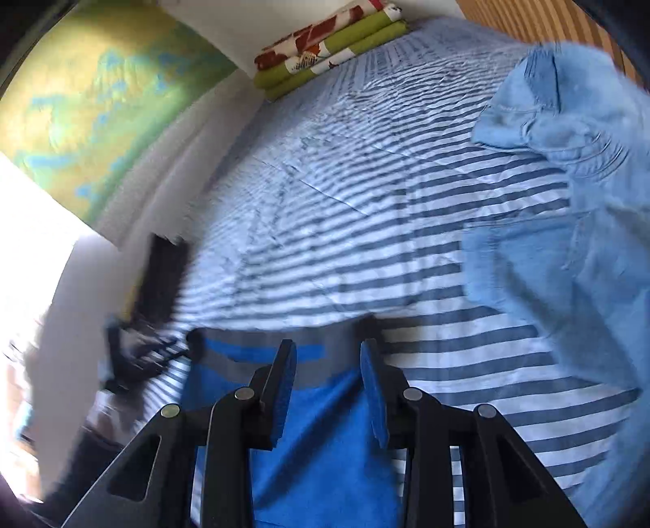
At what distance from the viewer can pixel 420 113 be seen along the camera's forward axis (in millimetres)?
302

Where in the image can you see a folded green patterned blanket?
(325, 53)

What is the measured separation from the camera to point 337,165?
353mm

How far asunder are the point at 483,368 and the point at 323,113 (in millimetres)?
610

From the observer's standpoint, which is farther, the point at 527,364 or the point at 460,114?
the point at 460,114

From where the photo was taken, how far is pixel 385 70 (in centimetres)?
47.7

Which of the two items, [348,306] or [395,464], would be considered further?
[348,306]

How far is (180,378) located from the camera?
38.2 cm

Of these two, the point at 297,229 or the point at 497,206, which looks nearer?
the point at 497,206

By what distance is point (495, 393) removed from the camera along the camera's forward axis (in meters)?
0.13

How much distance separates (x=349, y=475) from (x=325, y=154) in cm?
44.0

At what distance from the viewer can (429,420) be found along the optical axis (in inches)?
2.40

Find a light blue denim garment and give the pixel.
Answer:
[569, 223]

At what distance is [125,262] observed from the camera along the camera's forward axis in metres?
0.67

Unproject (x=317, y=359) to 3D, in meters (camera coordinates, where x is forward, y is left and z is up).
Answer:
(0.226, 0.008, -0.075)

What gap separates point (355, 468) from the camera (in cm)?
15.2

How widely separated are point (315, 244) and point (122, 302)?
78.5 centimetres

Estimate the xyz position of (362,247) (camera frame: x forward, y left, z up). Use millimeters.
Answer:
(257, -37, 32)

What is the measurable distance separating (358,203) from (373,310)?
0.14m
